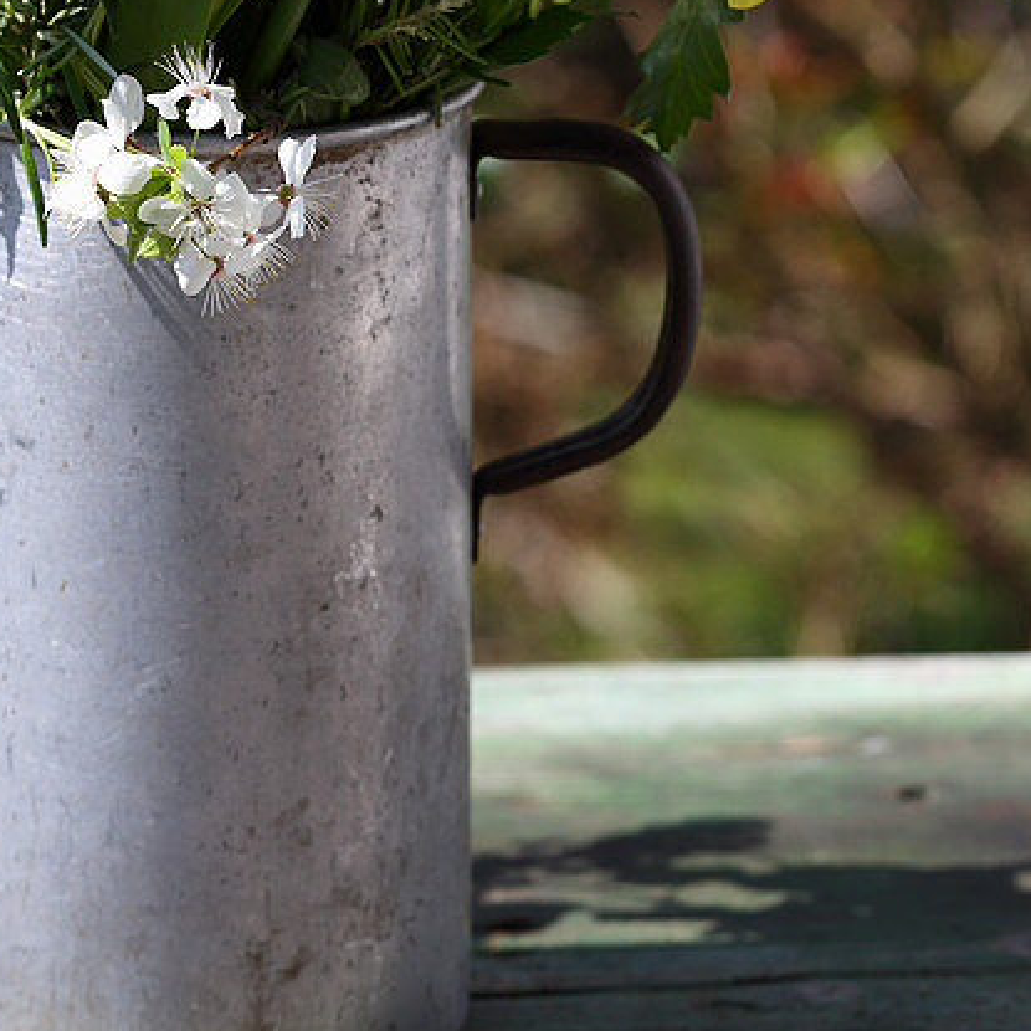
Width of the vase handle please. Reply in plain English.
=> 58 millimeters, roughly.
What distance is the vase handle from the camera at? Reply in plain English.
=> Depth: 949 millimeters.
